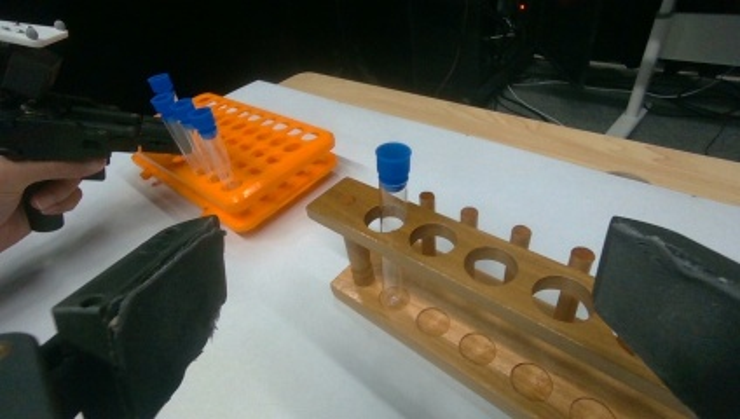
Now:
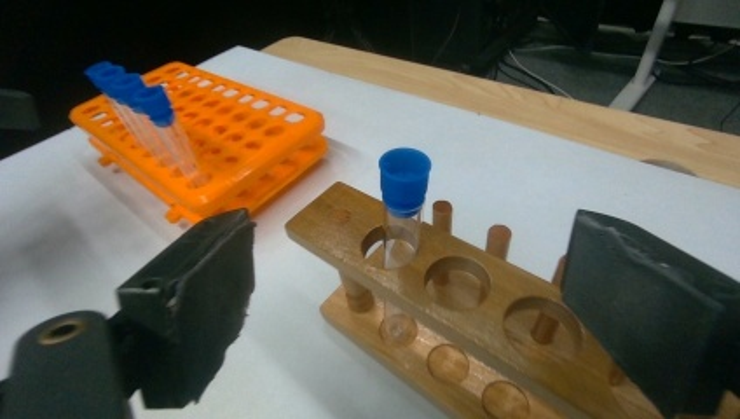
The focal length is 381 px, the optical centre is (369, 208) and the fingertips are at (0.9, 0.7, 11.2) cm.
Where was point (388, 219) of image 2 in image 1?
[383, 200]
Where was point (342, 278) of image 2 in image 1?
[350, 255]
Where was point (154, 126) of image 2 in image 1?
[201, 139]
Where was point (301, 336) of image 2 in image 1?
[314, 307]
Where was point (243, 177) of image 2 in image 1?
[266, 184]
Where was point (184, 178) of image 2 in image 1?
[219, 183]
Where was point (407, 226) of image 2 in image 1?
[397, 204]
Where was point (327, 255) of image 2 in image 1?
[338, 227]
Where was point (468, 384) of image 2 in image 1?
[449, 336]
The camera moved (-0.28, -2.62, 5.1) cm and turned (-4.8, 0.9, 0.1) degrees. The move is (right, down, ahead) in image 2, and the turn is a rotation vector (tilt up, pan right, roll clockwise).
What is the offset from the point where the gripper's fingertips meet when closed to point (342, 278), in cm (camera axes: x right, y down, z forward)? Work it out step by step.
Match in image 1: (350, 255)
Lens distortion: small
Corrected for the turn = (350, 255) rotated by (4.8, -0.9, -0.1) degrees = (344, 223)
Disparity in y = 223 - 278 = -55 px
Pixels from centre = 223 - 208 = 15 px
Depth = (focal length × move down - pixels from centre × move ahead) / disparity = (381 × (-2.62) - 15 × 5.1) / (-55) = (-998.22 - 76.5) / (-55) = -1074.72 / (-55) = 19.5 cm
Right of the camera = (x - centre x) × depth / focal length = (342 - 369) × 19.5 / 381 = -1.4 cm
Down from the camera = (y - centre y) × depth / focal length = (278 - 208) × 19.5 / 381 = 3.6 cm
Offset = (right, down, depth) - fingertips = (-1.4, 3.6, 19.5) - (0.9, 0.7, 11.2) = (-2.3, 2.9, 8.3) cm
Would closing now pinch that exact spot? no
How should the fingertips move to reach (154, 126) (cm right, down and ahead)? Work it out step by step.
Match in image 1: (201, 139)
Lens distortion: small
Corrected for the turn = (201, 139) rotated by (4.8, -0.9, -0.1) degrees = (190, 105)
Disparity in x = 190 - 154 = 36 px
Pixels from centre = 190 - 369 = -179 px
Depth = (focal length × move right - pixels from centre × move ahead) / disparity = (381 × (-0.28) - (-179) × 5.1) / 36 = (-106.68 - (-912.9)) / 36 = 806.22 / 36 = 22.4 cm
Right of the camera = (x - centre x) × depth / focal length = (154 - 369) × 22.4 / 381 = -12.6 cm
Down from the camera = (y - centre y) × depth / focal length = (126 - 208) × 22.4 / 381 = -4.8 cm
Offset = (right, down, depth) - fingertips = (-12.6, -4.8, 22.4) - (0.9, 0.7, 11.2) = (-13.5, -5.5, 11.2) cm
Would closing now pinch that exact spot? no
